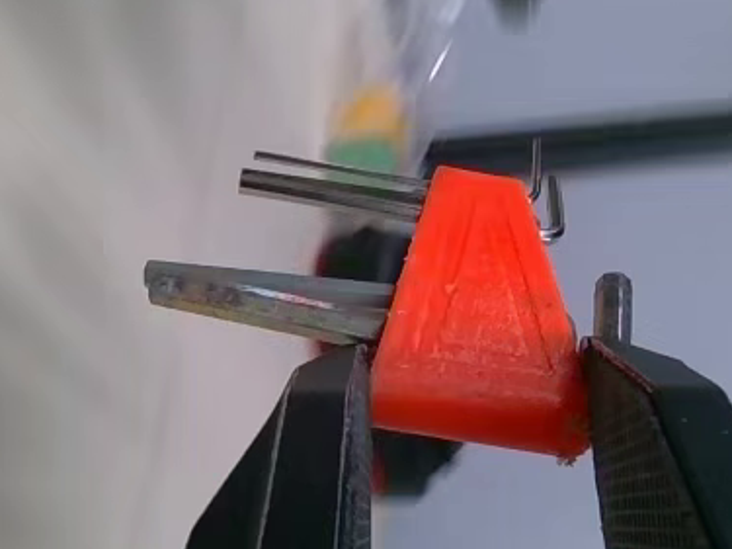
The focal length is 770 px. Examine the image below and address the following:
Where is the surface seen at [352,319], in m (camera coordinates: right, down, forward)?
(-0.002, 0.006, 0.105)

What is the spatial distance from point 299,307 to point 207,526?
43 millimetres

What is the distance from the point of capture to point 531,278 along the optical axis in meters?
0.109

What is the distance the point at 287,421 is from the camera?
7.5cm

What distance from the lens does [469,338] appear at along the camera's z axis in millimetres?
100

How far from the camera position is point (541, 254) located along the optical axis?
0.113 m

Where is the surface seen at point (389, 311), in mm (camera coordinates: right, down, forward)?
(3, 5, 103)

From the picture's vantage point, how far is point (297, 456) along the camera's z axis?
7.1 centimetres

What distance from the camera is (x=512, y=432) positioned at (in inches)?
3.69

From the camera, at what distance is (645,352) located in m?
0.089

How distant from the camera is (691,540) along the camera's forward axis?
6.3 centimetres

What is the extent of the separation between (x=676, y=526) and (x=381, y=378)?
0.125 feet

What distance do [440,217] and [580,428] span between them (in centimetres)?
4.0

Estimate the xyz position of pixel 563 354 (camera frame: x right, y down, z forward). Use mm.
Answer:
(25, 10, 98)

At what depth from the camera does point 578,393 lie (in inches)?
3.65

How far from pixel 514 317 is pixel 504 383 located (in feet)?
0.039

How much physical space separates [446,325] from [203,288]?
33 millimetres
